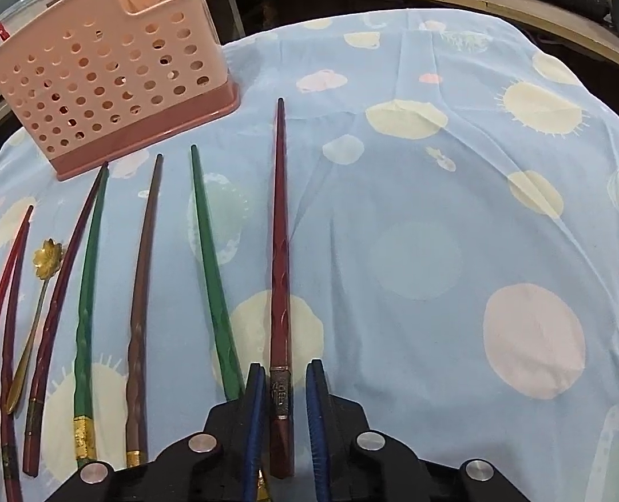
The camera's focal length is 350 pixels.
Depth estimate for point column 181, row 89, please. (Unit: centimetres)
24.4 cm
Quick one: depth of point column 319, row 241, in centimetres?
16.3 cm
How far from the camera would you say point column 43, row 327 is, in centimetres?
16.3 cm
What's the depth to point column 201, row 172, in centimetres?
21.6 cm
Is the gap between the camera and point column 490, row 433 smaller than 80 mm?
no
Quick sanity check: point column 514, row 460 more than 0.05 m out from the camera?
yes
